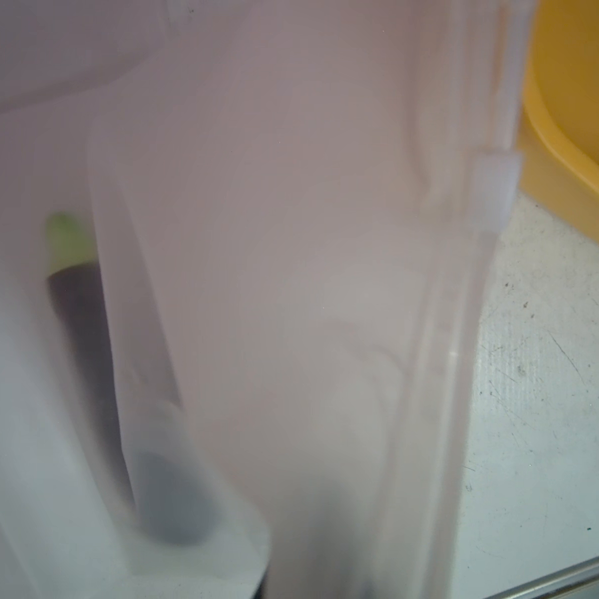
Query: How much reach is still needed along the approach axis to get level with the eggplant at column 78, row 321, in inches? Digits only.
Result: 3.3
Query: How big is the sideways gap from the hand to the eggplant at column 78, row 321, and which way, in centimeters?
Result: 11.8 to the left
